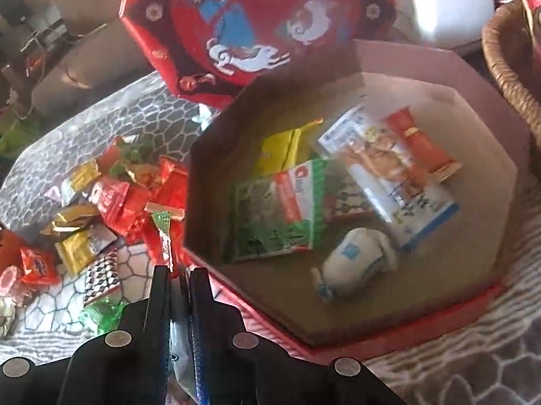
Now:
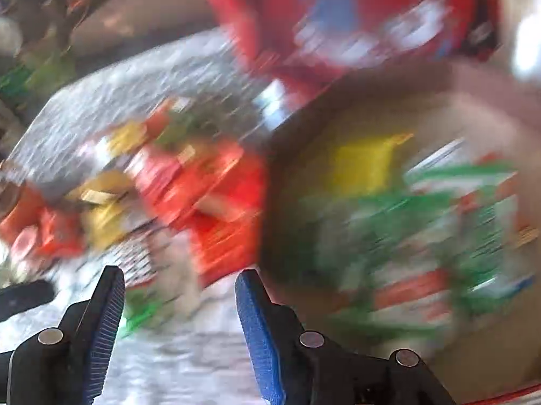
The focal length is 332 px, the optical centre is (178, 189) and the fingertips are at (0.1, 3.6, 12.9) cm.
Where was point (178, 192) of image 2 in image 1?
[131, 208]
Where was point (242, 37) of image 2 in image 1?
[163, 68]
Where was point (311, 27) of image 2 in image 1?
[218, 46]
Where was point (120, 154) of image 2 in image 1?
[81, 189]
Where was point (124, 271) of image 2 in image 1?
[93, 286]
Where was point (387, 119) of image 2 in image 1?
[304, 106]
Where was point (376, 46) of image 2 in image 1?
[278, 48]
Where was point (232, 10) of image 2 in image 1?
[151, 46]
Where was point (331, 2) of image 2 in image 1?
[230, 21]
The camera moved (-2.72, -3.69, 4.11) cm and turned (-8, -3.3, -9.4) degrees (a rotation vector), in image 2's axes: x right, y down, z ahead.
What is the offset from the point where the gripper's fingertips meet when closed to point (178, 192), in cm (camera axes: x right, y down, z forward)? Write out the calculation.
Same point in image 1: (131, 208)
Lens distortion: small
With the camera's turn undone = (131, 208) rotated by (8, 3.3, 9.4) degrees = (152, 155)
Parallax in y = 155 - 192 = -37 px
Pixels from centre = 155 - 189 = -34 px
Depth = (focal length * move down - pixels from centre * move ahead) / parallax = (332 * (-3.69) - (-34) * 4.11) / (-37) = (-1225.08 - (-139.74)) / (-37) = -1085.34 / (-37) = 29.3 cm
Right of the camera = (x - centre x) * depth / focal length = (178 - 178) * 29.3 / 332 = 0.0 cm
Down from the camera = (y - centre y) * depth / focal length = (192 - 189) * 29.3 / 332 = 0.3 cm
Offset = (right, down, depth) - fingertips = (0.0, 0.3, 29.3) - (0.1, 3.6, 12.9) = (-0.1, -3.3, 16.4) cm
Is that point where the fingertips would close? no
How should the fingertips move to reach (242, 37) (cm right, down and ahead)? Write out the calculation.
Same point in image 1: (163, 68)
Lens distortion: too large to triangulate
Estimated depth ≈ 25.8 cm
Right of the camera ≈ 5.4 cm
Down from the camera ≈ -12.9 cm
Offset = (right, down, depth) - fingertips = (5.4, -12.9, 25.8) - (0.1, 3.6, 12.9) = (5.3, -16.5, 12.9) cm
Is that point where the fingertips would close? no
